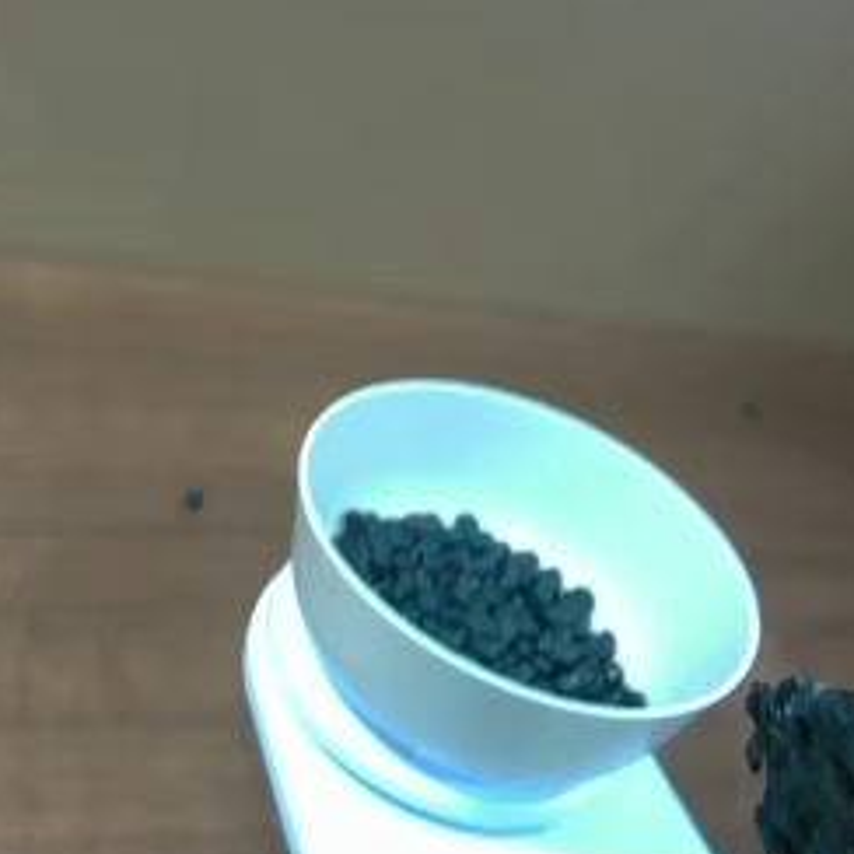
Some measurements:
Give me the width of the bowl seen at <449, 449>, please. 15.9 cm
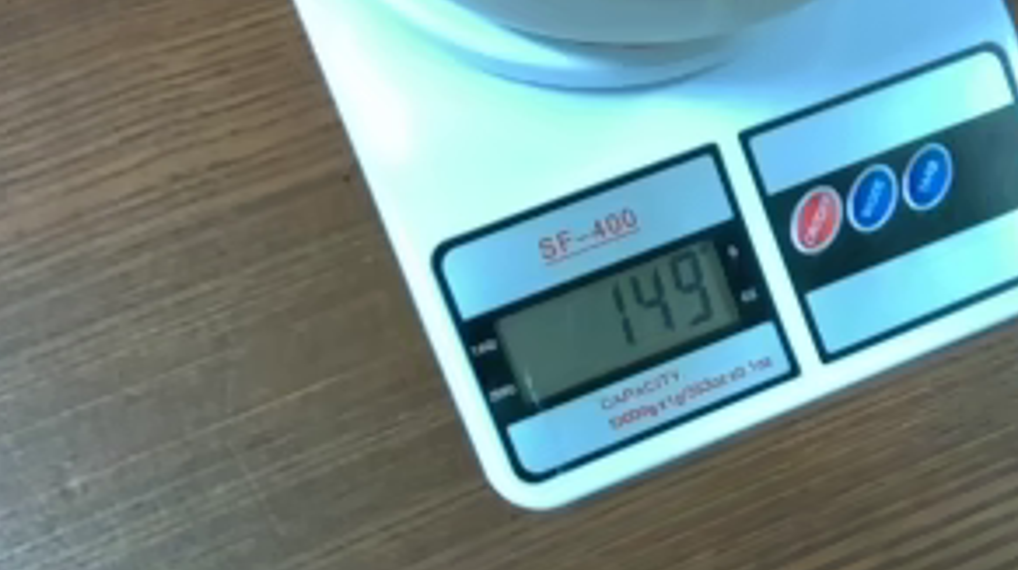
Give me the width of the display seen at <652, 309>, please. 2.0 cm
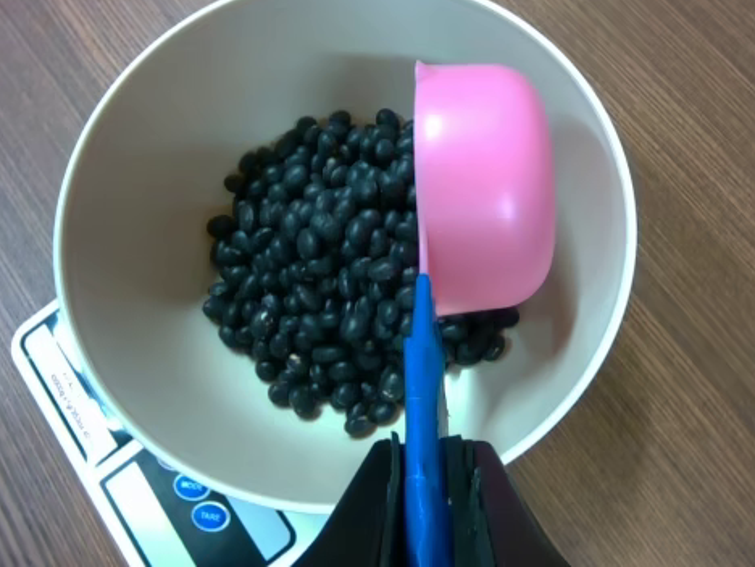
Give me the width of the pink scoop, please. 3.4 cm
